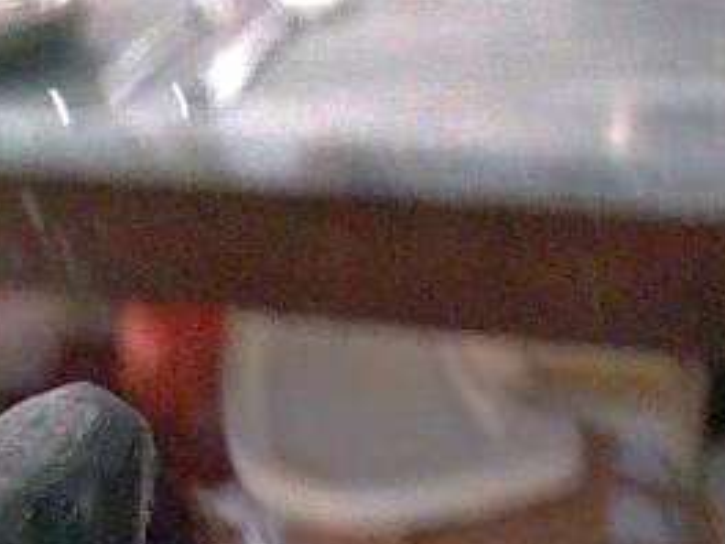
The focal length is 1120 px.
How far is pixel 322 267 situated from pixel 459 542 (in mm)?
489

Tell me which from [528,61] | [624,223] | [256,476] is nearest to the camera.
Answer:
[624,223]

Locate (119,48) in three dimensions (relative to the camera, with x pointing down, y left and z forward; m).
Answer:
(-0.102, 0.112, 0.524)

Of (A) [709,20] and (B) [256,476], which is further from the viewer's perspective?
(B) [256,476]

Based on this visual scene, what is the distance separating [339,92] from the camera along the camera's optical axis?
0.456m

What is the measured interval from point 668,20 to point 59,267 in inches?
11.74

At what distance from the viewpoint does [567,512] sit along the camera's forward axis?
0.885m

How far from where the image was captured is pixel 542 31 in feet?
1.680

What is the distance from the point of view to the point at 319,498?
0.877 meters

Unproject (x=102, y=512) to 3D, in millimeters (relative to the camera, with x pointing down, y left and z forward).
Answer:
(19, 21, 87)

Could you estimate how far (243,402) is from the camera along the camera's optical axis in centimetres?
99.7

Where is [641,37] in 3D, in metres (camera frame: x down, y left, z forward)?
(-0.104, -0.124, 0.496)

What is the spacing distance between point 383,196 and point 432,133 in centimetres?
2.9

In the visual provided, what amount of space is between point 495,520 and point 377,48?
493mm

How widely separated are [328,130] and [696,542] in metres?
0.584

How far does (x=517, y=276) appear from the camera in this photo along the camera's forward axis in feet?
1.340

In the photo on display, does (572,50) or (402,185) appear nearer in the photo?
(402,185)

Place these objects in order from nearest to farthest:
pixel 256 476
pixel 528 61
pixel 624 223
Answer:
1. pixel 624 223
2. pixel 528 61
3. pixel 256 476

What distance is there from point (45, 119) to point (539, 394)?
622 millimetres

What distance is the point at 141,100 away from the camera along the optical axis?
18.13 inches

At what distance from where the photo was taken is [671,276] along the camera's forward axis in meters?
0.387

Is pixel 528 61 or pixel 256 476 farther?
pixel 256 476

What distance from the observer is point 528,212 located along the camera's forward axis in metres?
0.387
